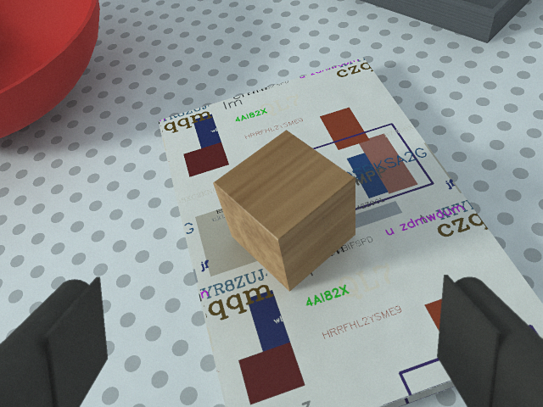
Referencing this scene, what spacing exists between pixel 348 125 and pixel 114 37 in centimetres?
20.3

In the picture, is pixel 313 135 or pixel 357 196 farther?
pixel 313 135

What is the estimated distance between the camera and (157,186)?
0.27 metres

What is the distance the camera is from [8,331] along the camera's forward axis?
0.23 metres

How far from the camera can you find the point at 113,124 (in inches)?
12.00

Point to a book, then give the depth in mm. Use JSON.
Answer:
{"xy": [363, 287], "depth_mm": 203}

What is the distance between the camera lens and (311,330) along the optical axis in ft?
0.64

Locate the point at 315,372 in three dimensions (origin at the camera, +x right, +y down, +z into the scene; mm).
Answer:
(16, 63, 185)

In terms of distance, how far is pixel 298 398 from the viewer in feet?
0.59

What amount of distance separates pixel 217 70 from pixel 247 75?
0.02 m

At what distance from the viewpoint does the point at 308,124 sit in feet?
0.87

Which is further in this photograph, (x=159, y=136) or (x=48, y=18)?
(x=48, y=18)

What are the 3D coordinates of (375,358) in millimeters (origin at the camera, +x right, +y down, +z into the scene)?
(39, 58, 185)

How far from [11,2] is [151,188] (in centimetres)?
20.8

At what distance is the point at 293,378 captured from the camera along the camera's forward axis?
7.27 inches

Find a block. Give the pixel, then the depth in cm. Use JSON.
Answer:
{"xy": [288, 207], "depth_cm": 18.4}

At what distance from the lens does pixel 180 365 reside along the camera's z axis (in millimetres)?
206

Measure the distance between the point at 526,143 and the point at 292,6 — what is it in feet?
0.63

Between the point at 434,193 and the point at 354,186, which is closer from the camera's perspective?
the point at 354,186
